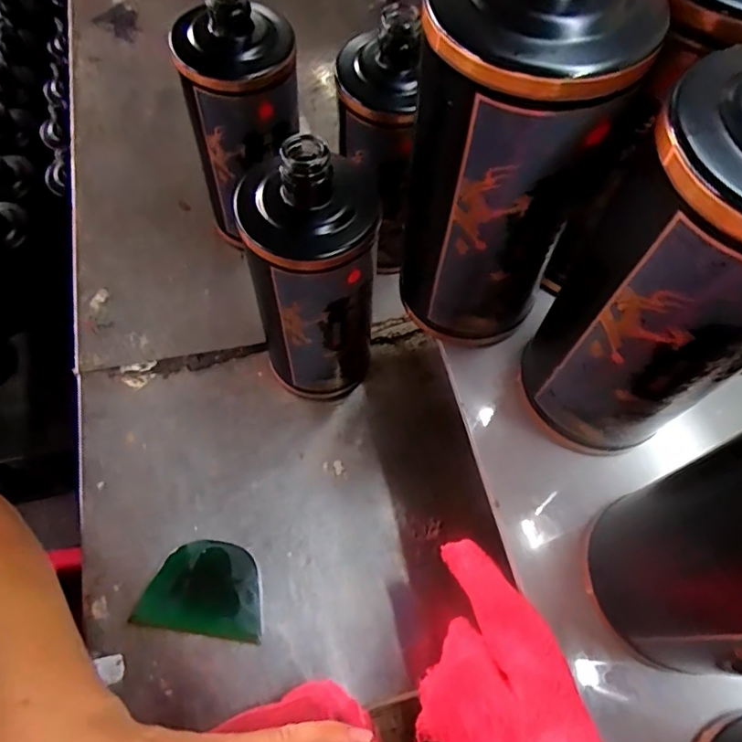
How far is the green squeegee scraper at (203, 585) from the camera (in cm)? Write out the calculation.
Edges: (129, 616), (261, 616)
Physical size ≈ 8.6 cm
Size in the image = 261 − 129 = 132 px
Focal length ≈ 530 px
Depth = focal length × physical size / size in the image = 530 × 8.6 / 132 = 34.5 cm
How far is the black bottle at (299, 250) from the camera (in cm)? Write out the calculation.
Edges: (287, 138), (350, 392)
Physical size ≈ 17.1 cm
Size in the image = √((350 − 287)² + (392 − 138)²) = 262 px
Depth = focal length × physical size / size in the image = 530 × 17.1 / 262 = 34.6 cm
